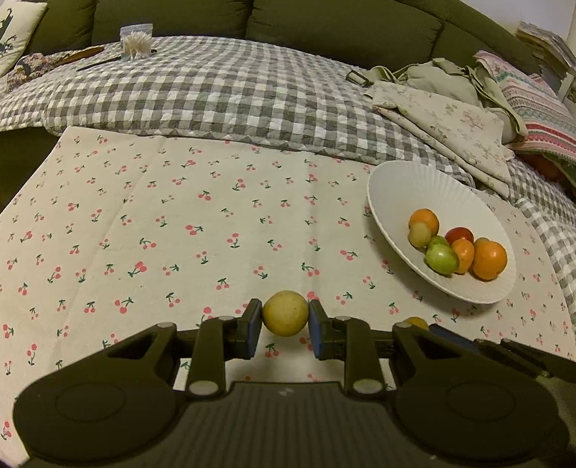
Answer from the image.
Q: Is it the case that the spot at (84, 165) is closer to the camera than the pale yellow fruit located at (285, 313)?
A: no
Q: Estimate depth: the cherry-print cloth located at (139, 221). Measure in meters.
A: approximately 0.252 meters
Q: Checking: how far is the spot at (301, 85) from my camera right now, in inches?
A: approximately 16.1 inches
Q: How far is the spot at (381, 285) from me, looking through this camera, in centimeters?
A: approximately 25.1 centimeters
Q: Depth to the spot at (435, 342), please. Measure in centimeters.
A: approximately 7.8 centimeters
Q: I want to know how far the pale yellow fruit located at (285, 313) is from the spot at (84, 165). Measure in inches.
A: approximately 13.3 inches
